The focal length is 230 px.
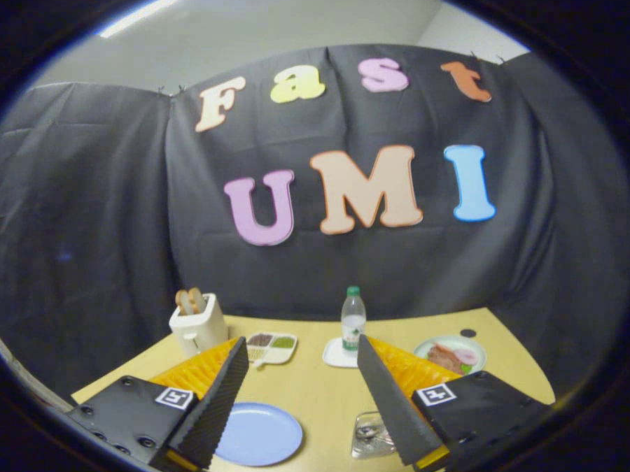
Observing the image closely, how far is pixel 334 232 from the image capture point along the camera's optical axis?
2.546 ft

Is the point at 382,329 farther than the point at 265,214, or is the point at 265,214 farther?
the point at 265,214

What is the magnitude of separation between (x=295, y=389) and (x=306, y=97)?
1.08 meters

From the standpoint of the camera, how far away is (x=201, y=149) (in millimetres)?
870

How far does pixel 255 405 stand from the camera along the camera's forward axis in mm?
325

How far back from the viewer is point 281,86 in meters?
0.76

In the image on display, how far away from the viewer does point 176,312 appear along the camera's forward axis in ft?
1.73

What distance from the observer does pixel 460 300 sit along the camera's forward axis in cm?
69.0

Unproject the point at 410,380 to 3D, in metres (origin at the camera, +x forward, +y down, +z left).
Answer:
(0.081, 0.078, -0.047)

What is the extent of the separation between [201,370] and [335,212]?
0.71m

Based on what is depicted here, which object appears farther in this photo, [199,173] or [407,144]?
[199,173]

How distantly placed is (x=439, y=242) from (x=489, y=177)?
34.7 centimetres

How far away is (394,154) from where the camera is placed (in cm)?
70.0

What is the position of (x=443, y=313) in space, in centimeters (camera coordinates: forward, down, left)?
(70.9, 32.0, -48.1)

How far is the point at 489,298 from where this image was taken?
65.6cm

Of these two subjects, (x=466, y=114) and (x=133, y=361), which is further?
(x=466, y=114)

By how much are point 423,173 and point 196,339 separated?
90.1cm

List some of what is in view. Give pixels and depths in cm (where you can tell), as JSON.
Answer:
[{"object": "wooden table", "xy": [316, 388], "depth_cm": 40.4}, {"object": "water bottle", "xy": [353, 321]}, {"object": "round blue plate", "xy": [260, 433]}, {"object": "white toaster", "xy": [198, 324], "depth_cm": 48.9}, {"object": "wire cutlery holder", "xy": [370, 434]}]
